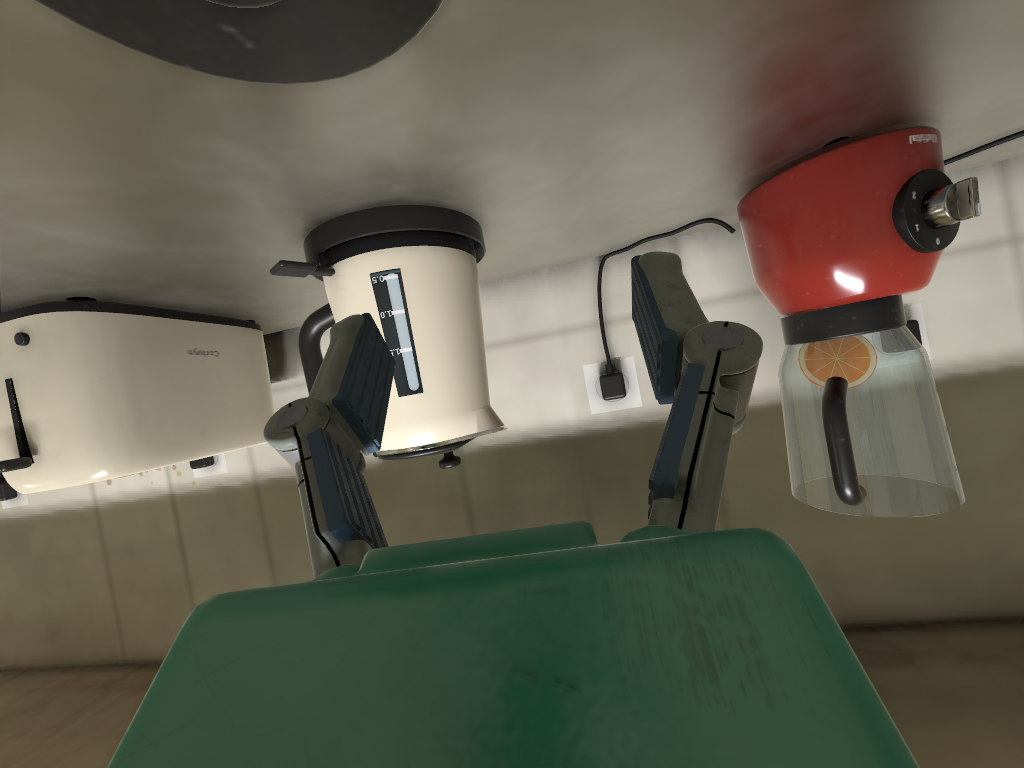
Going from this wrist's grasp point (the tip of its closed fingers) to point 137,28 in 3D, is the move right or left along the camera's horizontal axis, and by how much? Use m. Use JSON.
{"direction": "left", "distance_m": 0.124}

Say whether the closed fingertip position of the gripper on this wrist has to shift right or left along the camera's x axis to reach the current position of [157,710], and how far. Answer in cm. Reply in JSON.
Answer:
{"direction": "left", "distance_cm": 3.3}

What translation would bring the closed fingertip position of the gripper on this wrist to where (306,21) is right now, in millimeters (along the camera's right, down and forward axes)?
(-71, -112, 17)

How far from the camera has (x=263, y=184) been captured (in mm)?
277

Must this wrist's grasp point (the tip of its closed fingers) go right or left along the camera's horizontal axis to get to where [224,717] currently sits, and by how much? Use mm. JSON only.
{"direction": "left", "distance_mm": 25}

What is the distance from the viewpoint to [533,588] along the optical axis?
4.1 centimetres

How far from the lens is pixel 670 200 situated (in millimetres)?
442

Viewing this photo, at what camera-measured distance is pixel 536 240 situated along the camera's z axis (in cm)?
49.2

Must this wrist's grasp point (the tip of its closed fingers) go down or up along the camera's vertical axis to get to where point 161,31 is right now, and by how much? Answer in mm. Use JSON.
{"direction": "up", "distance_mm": 104}

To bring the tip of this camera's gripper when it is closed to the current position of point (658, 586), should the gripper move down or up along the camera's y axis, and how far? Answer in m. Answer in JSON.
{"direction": "down", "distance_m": 0.037}

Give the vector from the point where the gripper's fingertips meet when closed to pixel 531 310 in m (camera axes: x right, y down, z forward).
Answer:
(0.034, -0.100, 0.514)

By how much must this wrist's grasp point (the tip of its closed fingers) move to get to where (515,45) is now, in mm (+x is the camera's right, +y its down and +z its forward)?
(4, -152, 74)

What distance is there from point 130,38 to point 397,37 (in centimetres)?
9.1

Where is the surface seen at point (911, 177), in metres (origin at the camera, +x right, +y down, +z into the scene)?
(0.346, -0.179, 0.346)

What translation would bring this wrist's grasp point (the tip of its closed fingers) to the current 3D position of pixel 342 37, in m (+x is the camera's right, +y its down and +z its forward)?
(-0.062, -0.114, 0.026)

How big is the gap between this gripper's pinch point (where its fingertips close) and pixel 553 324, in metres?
0.519

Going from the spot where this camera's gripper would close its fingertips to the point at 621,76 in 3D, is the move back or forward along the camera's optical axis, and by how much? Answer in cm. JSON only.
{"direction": "forward", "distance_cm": 11.0}

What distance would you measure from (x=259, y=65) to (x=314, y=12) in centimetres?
3.5

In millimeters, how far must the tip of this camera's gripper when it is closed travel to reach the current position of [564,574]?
92

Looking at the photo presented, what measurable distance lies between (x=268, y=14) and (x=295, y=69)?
25 millimetres
